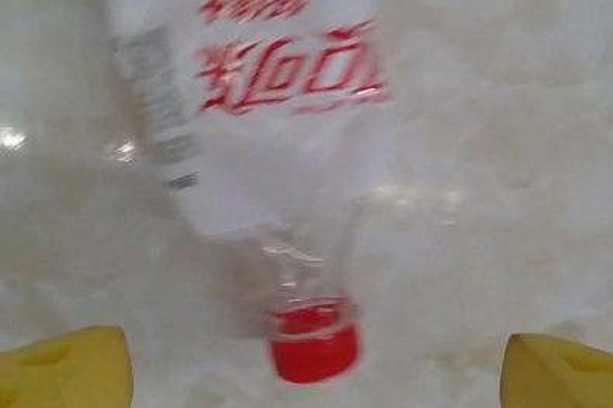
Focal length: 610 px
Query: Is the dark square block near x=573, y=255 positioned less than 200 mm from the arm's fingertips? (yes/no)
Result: I can't spot any dark square block.
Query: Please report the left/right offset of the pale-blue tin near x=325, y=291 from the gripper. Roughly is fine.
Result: I can't tell, because I don't see any pale-blue tin.
